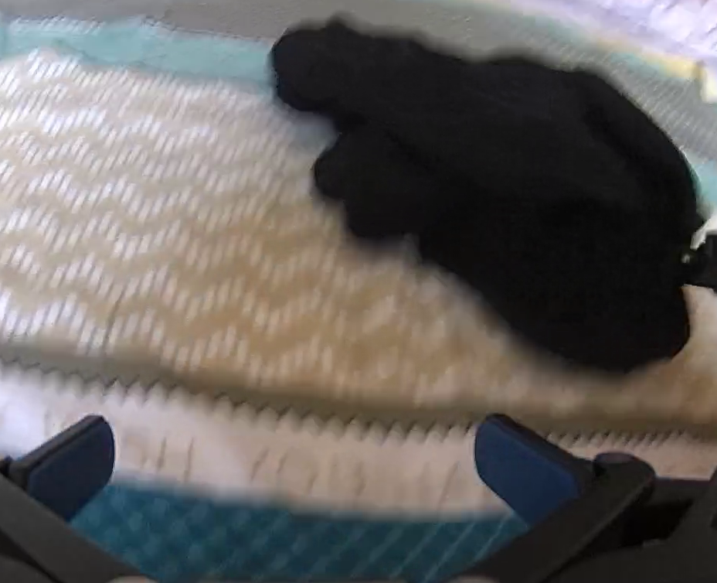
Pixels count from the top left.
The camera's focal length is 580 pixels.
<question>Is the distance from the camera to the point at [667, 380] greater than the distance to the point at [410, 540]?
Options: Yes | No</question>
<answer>Yes</answer>
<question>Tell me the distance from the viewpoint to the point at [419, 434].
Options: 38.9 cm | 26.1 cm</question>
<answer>26.1 cm</answer>
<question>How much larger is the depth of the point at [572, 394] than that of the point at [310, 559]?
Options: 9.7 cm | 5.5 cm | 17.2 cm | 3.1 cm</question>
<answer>9.7 cm</answer>
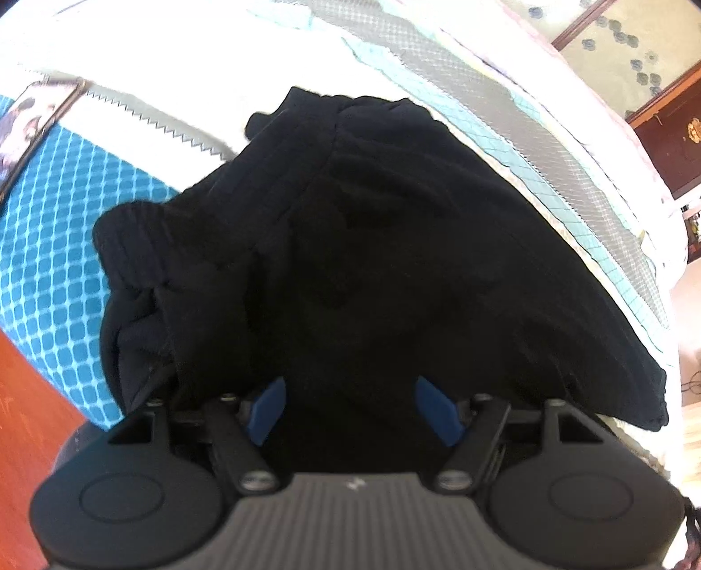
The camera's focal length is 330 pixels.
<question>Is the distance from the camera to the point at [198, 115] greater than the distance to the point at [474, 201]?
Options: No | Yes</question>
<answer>No</answer>
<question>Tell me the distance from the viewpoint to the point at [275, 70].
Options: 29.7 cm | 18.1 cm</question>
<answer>29.7 cm</answer>
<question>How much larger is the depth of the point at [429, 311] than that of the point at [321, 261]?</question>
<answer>3.0 cm.</answer>
